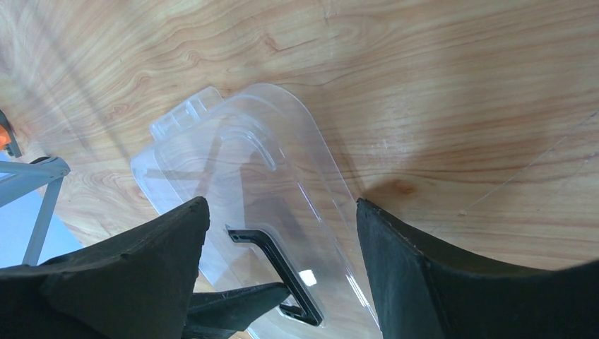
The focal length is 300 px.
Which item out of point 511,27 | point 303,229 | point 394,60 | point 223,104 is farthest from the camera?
point 303,229

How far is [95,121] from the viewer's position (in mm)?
275

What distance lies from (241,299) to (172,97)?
0.13 m

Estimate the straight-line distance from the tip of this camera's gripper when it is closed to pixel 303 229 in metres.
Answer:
0.04

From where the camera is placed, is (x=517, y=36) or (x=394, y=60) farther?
(x=394, y=60)

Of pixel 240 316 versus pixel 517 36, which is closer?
pixel 517 36

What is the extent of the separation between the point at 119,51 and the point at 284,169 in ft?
0.45

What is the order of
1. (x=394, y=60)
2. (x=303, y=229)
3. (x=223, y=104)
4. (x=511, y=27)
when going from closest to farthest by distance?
(x=511, y=27)
(x=394, y=60)
(x=223, y=104)
(x=303, y=229)

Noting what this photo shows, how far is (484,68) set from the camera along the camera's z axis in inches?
3.60

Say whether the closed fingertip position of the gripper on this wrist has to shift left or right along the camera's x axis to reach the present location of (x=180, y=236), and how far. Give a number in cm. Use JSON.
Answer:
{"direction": "left", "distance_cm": 3.7}

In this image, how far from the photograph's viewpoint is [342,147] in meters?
0.14

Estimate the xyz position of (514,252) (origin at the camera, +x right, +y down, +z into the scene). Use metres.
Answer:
(0.086, 0.033, 0.118)

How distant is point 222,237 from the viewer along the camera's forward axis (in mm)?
251

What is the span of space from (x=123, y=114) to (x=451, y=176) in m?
0.23

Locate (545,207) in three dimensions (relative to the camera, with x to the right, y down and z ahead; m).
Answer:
(0.086, 0.014, 0.103)

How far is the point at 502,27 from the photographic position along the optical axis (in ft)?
0.28

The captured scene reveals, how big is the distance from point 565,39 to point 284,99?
98mm

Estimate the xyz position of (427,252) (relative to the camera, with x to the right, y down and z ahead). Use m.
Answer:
(0.035, 0.022, 0.080)

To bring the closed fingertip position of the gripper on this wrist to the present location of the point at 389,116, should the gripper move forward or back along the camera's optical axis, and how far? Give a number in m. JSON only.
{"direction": "back", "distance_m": 0.032}

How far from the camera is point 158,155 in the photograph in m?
0.23

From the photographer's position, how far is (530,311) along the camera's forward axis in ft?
0.15

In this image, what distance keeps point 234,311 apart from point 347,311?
0.08 metres

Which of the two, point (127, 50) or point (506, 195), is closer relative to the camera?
point (506, 195)

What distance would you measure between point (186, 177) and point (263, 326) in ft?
0.59

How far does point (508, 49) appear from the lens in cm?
8.6

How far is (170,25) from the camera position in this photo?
15.6cm

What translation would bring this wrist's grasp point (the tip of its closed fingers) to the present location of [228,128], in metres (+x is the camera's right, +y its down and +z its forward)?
(-0.033, -0.040, 0.023)
